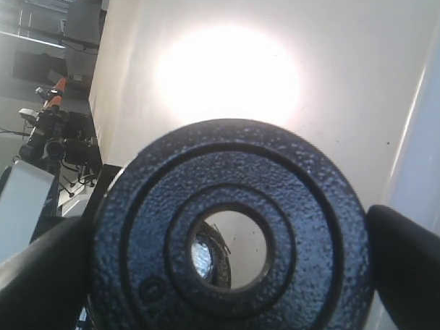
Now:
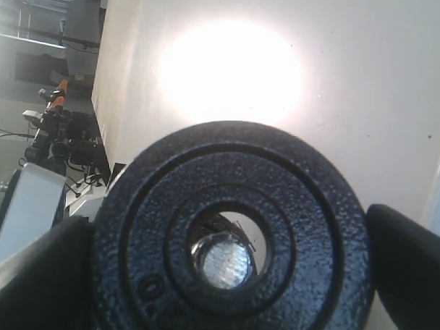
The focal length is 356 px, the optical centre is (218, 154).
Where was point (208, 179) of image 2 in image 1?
moved
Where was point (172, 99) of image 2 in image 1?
[166, 102]
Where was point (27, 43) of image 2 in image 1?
[27, 42]
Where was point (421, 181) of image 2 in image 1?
[378, 181]
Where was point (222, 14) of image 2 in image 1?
[216, 22]
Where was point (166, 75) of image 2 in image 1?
[161, 78]
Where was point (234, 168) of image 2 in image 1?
moved
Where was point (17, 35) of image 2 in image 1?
[17, 33]
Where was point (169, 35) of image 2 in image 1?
[166, 40]
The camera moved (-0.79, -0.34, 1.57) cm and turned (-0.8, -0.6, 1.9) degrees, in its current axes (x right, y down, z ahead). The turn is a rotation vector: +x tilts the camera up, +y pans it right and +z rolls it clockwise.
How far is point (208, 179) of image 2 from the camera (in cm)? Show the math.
Same point in image 1: it moved, so can't triangulate
Depth by eye ≈ 9.6 cm
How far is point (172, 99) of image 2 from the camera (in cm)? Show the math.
Same point in image 1: (166, 102)
Lens distortion: small
With the camera's turn undone = (166, 102) rotated by (0.8, 0.6, -1.9) degrees = (168, 99)
Shift in x = 168 − 172 = -4 px, too small to triangulate
Depth by eye ≈ 49.4 cm
